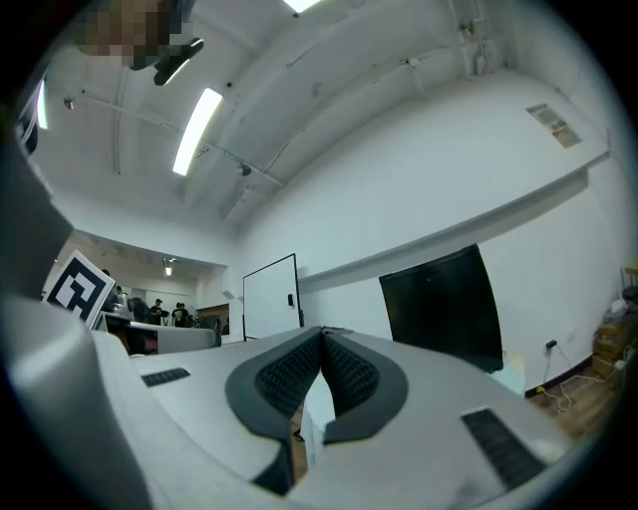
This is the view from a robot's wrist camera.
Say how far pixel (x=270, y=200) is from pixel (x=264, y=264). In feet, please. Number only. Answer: 3.6
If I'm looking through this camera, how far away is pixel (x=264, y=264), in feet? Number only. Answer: 6.9
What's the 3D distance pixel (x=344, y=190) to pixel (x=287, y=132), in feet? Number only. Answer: 3.9
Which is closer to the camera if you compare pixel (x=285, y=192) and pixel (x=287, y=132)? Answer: pixel (x=287, y=132)
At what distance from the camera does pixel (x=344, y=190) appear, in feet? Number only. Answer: 4.8
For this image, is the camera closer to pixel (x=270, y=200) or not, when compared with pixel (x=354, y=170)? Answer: no
